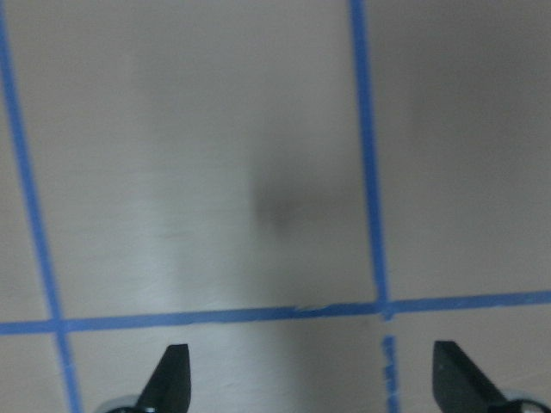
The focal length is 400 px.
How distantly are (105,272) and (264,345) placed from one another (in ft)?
0.430

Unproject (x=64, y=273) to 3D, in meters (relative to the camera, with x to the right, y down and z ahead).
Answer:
(-0.159, 0.049, 0.297)

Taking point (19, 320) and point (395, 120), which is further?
point (19, 320)

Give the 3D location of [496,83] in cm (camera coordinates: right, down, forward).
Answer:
(14.5, -8.3, 26.5)

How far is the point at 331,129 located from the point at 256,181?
63 millimetres

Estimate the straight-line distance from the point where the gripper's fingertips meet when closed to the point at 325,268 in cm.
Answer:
13.4

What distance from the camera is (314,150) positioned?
27.6 centimetres

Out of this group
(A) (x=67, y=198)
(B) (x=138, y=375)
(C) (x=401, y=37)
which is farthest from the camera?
(B) (x=138, y=375)

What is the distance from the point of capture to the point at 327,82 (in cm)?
26.8

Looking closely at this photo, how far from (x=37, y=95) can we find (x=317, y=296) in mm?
243

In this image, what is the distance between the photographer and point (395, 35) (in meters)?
0.262

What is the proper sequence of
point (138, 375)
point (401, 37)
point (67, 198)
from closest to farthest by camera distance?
point (401, 37)
point (67, 198)
point (138, 375)

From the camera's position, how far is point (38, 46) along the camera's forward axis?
0.884 feet

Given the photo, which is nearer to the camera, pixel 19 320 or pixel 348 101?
pixel 348 101

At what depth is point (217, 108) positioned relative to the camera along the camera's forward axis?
273 mm

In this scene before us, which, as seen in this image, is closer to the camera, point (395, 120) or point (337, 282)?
point (395, 120)

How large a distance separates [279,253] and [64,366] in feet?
0.629

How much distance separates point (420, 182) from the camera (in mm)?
278

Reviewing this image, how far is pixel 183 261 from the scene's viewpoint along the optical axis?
0.963 feet

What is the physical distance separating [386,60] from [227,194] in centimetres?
14.0

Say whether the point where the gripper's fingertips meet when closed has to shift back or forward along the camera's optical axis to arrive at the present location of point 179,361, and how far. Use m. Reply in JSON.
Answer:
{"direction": "back", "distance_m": 0.027}

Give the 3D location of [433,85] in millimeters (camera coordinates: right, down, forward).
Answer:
(104, -82, 267)

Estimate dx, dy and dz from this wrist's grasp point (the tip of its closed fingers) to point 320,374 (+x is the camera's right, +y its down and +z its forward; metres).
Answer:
(0.020, 0.070, 0.146)

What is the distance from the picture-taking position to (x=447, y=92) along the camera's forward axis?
0.876 ft

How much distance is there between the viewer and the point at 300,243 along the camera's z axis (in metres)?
0.288

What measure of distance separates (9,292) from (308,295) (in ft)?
0.743

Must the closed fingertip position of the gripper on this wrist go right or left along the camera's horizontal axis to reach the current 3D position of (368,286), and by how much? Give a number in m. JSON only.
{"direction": "right", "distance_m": 0.054}
